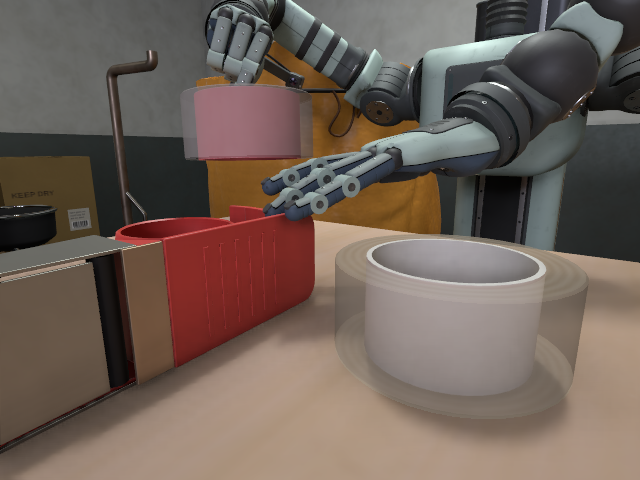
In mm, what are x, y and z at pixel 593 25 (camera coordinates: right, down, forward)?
(199, -156, 281)

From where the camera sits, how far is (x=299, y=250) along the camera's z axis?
246 mm

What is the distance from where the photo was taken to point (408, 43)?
3.008 metres

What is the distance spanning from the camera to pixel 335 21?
3.352m

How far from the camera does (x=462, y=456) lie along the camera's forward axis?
127mm

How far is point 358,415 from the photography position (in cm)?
14.7

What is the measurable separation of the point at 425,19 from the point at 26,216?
9.795ft

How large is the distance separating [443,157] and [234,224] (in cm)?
14.5

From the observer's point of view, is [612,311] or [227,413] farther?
[612,311]

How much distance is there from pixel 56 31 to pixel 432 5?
3097mm

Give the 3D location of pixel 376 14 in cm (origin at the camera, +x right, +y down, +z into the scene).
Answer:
(45.8, -182.8, 312.0)

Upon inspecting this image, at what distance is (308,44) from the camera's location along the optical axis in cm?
72.1

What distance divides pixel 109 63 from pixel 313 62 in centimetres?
374.1

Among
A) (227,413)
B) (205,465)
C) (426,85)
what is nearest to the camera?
(205,465)

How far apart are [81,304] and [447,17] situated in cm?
329.0

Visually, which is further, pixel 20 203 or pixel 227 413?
pixel 20 203

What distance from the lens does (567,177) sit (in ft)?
8.314

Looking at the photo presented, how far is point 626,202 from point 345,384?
2.915 meters

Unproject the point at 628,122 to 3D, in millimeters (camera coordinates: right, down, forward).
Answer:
(1851, -705, 2310)

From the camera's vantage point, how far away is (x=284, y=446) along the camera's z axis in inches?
5.19

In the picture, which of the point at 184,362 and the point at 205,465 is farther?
the point at 184,362

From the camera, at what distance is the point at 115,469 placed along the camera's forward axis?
4.83 inches

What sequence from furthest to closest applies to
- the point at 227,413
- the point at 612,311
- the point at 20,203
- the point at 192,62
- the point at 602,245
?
the point at 192,62, the point at 20,203, the point at 602,245, the point at 612,311, the point at 227,413
